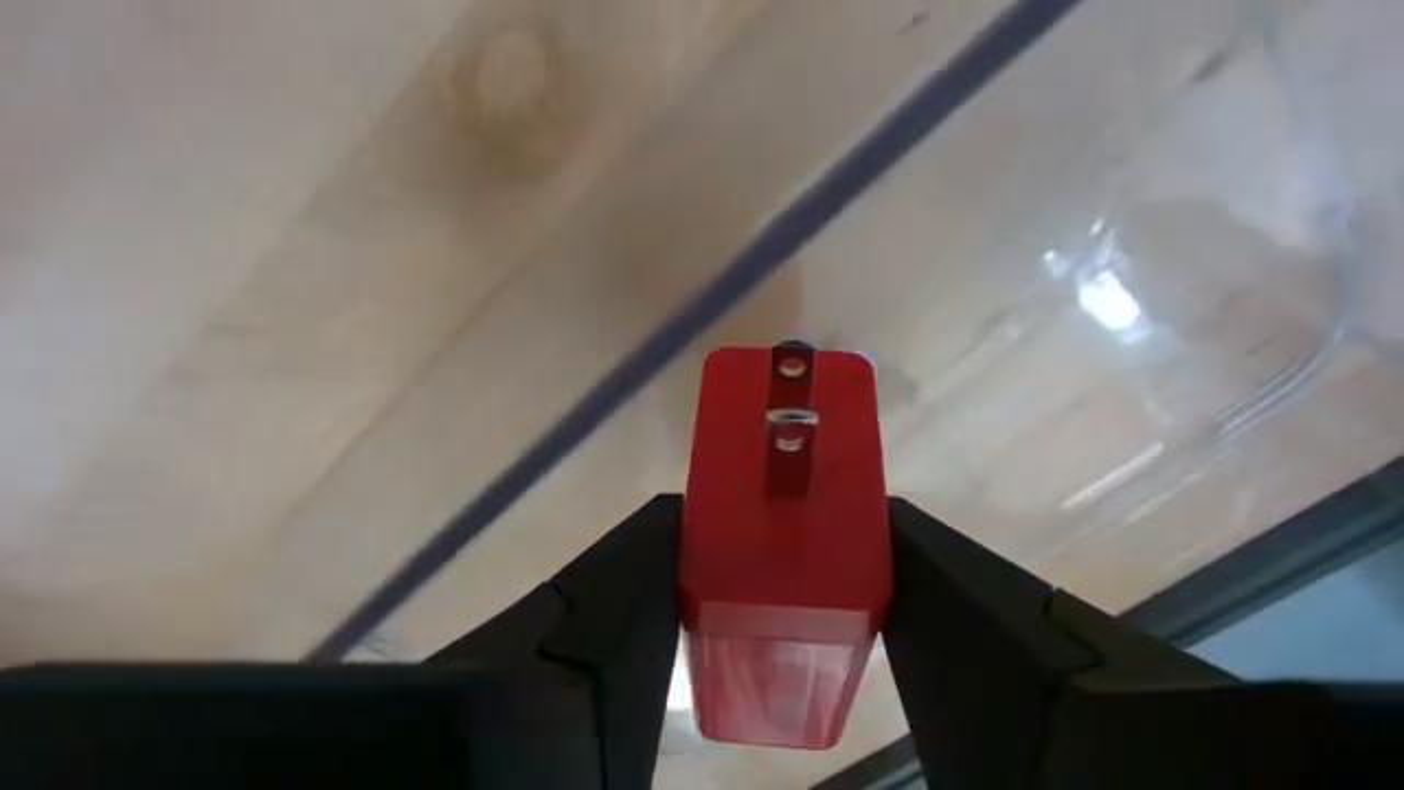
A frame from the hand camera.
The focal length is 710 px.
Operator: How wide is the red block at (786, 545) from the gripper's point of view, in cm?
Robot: Looks like 2.7 cm.
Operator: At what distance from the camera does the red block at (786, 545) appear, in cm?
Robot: I'd estimate 9.2 cm.
